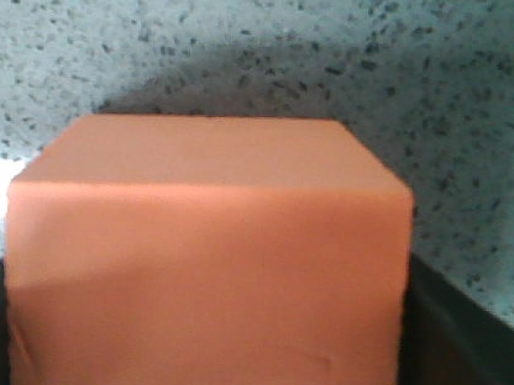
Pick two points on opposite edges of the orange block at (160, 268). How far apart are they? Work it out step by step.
True span ≈ 6.0 cm
Edge pixels: (6, 268), (407, 268)
Span in pixels = 407 − 6 = 401 px
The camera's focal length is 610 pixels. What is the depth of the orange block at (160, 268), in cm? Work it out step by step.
Distance = focal length × true span ÷ span in pixels = 610 × 6.0 ÷ 401 = 9.1 cm
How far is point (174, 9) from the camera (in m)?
0.147
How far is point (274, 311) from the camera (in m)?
0.092
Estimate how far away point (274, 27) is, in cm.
14.7
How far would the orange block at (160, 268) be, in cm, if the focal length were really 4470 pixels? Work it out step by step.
Distance = focal length × true span ÷ span in pixels = 4470 × 6.0 ÷ 401 = 66.9 cm
